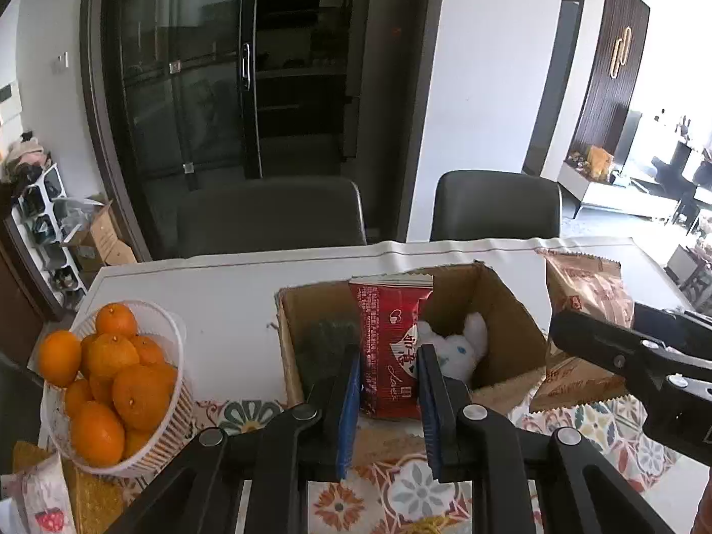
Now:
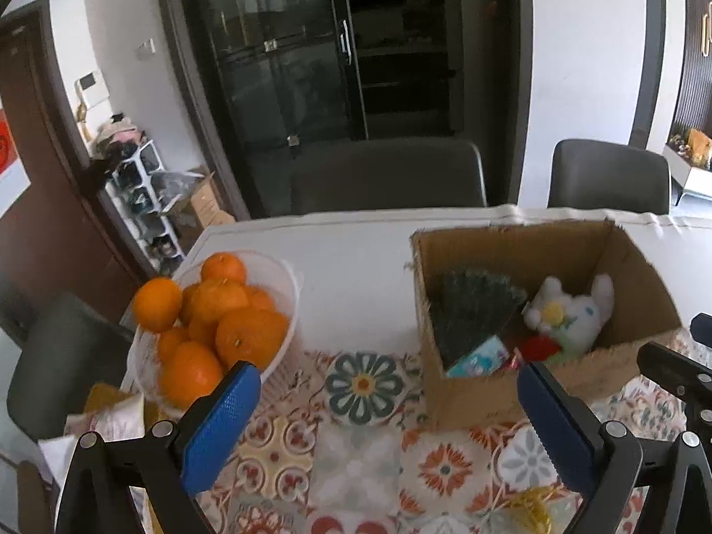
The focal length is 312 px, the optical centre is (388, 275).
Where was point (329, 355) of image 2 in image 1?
[217, 404]
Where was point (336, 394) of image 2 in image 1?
hidden
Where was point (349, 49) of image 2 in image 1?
[249, 74]
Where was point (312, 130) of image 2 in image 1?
[208, 156]
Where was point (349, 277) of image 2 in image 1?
[232, 323]
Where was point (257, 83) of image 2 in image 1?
[158, 107]
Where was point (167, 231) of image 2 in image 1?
[68, 263]
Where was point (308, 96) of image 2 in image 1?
[206, 122]
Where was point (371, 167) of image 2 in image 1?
[252, 208]
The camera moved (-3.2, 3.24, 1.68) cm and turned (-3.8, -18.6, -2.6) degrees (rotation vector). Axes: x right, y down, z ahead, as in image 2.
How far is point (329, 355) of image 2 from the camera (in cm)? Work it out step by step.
In image 1: (217, 404)
Lens distortion: too large to triangulate
Depth: about 37.6 cm
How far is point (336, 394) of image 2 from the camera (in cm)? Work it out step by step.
In image 1: hidden, so can't triangulate
Depth: about 34.0 cm
